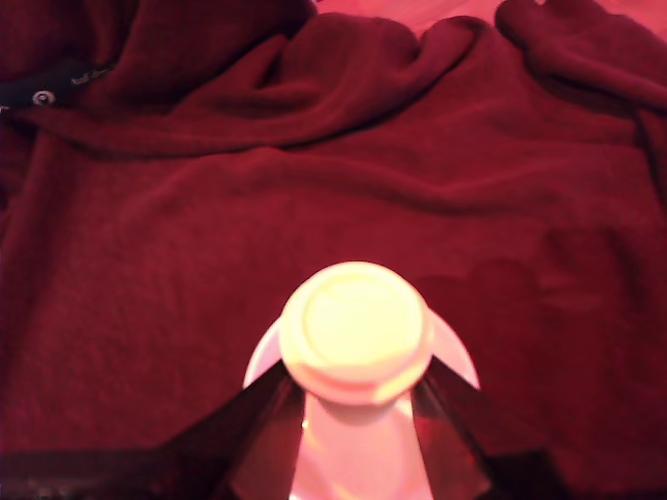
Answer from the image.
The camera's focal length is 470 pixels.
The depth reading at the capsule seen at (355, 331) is 4.2 inches.
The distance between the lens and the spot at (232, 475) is 2.8 inches.
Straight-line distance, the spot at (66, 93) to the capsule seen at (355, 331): 12.2 inches.
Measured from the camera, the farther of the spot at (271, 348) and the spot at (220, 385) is the spot at (220, 385).
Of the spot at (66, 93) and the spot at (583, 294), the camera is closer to the spot at (583, 294).
